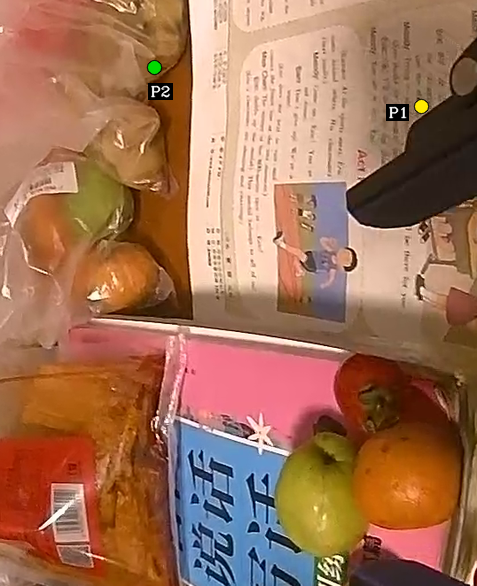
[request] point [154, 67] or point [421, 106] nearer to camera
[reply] Point [421, 106]
